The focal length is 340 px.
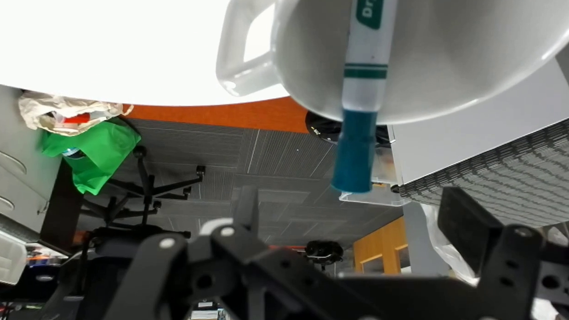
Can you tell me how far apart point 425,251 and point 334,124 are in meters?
1.349

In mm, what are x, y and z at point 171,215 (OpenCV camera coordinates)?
(-1096, 538, 3263)

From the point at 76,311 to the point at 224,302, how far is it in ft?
7.787

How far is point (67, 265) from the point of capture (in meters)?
2.221

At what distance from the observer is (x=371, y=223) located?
3.688 m

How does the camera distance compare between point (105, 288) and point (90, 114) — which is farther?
point (105, 288)

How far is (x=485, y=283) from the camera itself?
83 mm

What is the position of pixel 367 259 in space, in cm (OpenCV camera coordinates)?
(100.2, 119.9, 405.4)

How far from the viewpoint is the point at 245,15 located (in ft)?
0.493

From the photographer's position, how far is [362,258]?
4233 millimetres

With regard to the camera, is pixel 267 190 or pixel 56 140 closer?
pixel 56 140

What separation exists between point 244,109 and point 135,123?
1.925 feet

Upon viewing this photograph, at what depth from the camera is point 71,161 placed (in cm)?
169.5

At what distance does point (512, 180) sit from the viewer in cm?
87.6

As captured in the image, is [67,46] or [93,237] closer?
[67,46]

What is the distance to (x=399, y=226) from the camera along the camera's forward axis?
3.435 m

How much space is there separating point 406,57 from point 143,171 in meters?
2.118
